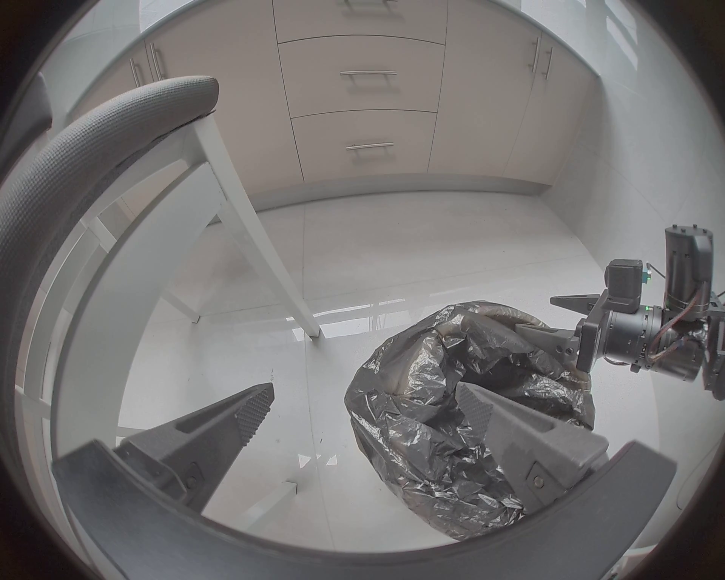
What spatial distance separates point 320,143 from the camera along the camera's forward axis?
1.681 feet

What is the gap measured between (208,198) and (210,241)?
0.725 meters

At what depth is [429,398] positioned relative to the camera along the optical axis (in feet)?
0.459

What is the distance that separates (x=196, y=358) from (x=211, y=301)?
17.5cm

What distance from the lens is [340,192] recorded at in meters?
0.733

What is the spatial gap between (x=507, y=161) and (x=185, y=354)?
1.322 metres

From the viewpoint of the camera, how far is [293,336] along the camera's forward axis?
1.434ft

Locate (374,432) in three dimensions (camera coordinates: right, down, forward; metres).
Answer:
(0.011, 0.110, 0.130)

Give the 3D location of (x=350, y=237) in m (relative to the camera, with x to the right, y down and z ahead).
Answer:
(-0.030, -0.172, 0.614)

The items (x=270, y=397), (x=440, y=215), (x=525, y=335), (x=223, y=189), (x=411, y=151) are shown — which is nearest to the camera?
(x=270, y=397)

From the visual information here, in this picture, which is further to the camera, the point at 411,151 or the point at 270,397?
the point at 411,151

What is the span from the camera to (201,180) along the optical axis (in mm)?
104

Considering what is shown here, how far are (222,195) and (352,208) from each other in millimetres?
622

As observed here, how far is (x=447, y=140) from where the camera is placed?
0.540 metres

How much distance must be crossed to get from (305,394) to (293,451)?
12.0 cm

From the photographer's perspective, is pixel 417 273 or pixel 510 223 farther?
pixel 510 223

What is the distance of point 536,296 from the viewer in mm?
471

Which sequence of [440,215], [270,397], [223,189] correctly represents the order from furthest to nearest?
[440,215] → [223,189] → [270,397]

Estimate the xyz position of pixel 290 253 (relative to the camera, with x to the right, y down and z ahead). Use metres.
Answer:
(-0.217, -0.116, 0.585)

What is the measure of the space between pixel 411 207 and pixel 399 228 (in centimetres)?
14.1

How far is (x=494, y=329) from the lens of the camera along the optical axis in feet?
0.550

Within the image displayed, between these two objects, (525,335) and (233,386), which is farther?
(233,386)

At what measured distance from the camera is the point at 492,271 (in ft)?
1.725
